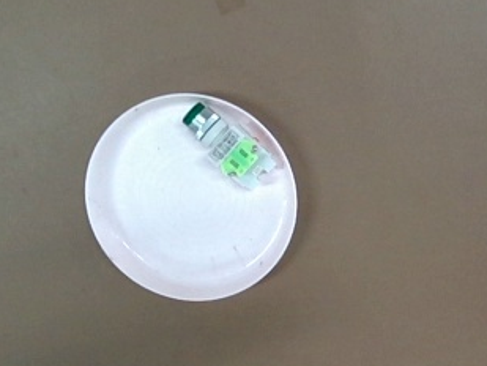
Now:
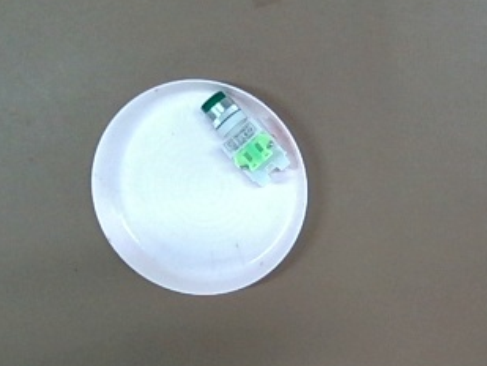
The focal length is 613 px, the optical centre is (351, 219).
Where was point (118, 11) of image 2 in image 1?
[88, 35]
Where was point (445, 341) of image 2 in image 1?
[446, 315]
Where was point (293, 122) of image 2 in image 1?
[274, 123]
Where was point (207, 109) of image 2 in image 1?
[188, 122]
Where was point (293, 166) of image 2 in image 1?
[280, 166]
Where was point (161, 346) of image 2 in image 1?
[175, 352]
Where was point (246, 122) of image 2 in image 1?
[228, 130]
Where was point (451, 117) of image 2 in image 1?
[427, 99]
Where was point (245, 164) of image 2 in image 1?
[232, 171]
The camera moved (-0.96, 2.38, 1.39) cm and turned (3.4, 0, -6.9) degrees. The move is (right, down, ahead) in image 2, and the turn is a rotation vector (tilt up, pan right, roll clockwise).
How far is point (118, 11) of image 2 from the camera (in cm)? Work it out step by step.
Same point in image 1: (88, 35)
Lens distortion: small
With the camera's turn undone = (88, 35) rotated by (-3.4, 0, 6.9) degrees = (114, 44)
Disparity in y = 44 − 11 = 33 px
Pixels from centre = 44 − 219 = -175 px
Depth = (focal length × move down − pixels from centre × move ahead) ÷ disparity = (613 × 2.38 − (-175) × 1.39) ÷ 33 = (1458.94 − (-243.25)) ÷ 33 = 1702.19 ÷ 33 = 51.6 cm
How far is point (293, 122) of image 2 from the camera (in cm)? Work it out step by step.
Same point in image 1: (274, 123)
Lens distortion: small
With the camera's turn undone = (274, 123) rotated by (-3.4, 0, 6.9) degrees = (284, 151)
Disparity in y = 151 − 122 = 29 px
Pixels from centre = 151 − 219 = -68 px
Depth = (focal length × move down − pixels from centre × move ahead) ÷ disparity = (613 × 2.38 − (-68) × 1.39) ÷ 29 = (1458.94 − (-94.52)) ÷ 29 = 1553.46 ÷ 29 = 53.6 cm
